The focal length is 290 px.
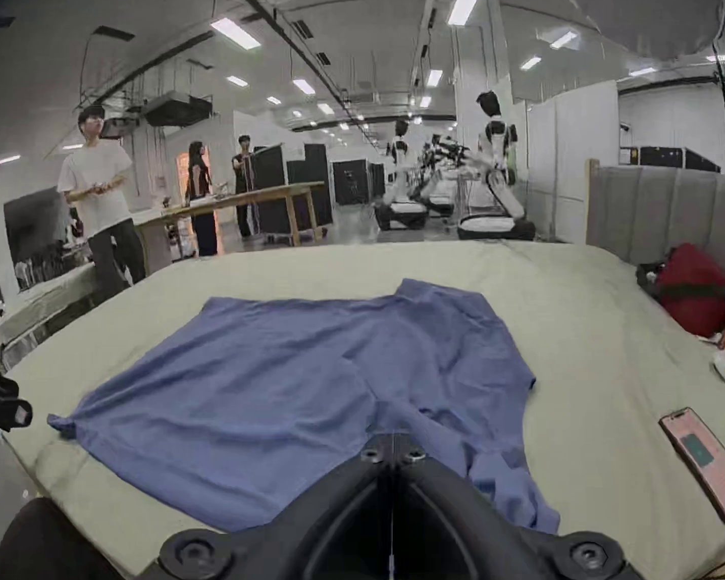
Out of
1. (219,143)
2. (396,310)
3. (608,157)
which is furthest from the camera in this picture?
(219,143)

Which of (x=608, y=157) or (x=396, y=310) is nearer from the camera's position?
(x=396, y=310)

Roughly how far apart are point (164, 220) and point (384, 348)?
236.3 cm

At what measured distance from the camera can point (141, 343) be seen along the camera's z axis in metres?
0.507

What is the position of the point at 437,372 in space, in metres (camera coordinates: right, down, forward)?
(0.095, 0.104, 0.345)

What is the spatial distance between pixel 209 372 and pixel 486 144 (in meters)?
2.585

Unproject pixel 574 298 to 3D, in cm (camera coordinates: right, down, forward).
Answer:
(45.3, 0.9, 50.2)

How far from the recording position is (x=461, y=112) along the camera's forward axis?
189.45 inches

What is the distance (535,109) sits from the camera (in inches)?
107.98

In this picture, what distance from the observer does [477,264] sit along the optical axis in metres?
0.773

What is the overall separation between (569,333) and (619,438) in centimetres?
22.6

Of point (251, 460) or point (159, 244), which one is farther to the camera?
point (159, 244)

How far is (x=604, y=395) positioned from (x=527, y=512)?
0.207 metres

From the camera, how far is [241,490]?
206 mm

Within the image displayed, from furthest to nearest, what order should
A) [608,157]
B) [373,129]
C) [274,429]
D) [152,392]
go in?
[373,129]
[608,157]
[152,392]
[274,429]

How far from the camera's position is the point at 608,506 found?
0.433ft

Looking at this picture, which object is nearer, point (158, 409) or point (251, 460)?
point (251, 460)

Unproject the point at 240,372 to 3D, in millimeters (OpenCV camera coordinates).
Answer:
(-179, 115, 382)

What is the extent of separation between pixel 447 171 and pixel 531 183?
4.549ft

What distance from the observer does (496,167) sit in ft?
6.877

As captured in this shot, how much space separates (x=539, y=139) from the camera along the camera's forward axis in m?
2.803

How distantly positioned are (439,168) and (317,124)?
4.795 metres

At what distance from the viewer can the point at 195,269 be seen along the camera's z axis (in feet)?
3.624
